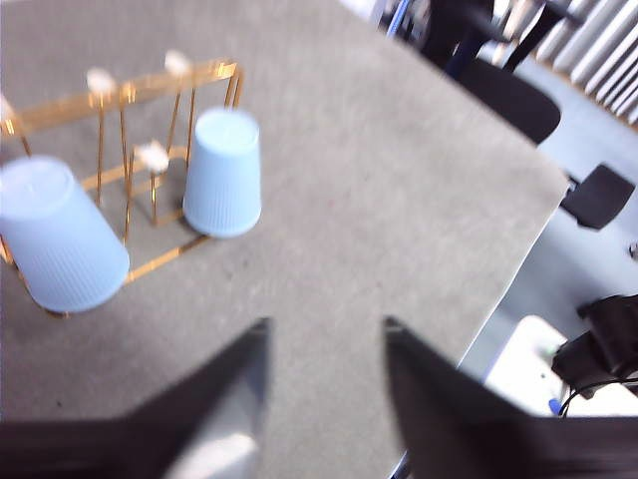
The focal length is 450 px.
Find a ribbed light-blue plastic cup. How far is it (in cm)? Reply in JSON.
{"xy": [72, 259], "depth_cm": 34.7}
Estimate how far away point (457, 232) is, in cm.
65.8
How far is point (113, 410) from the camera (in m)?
0.388
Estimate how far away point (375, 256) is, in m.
0.581
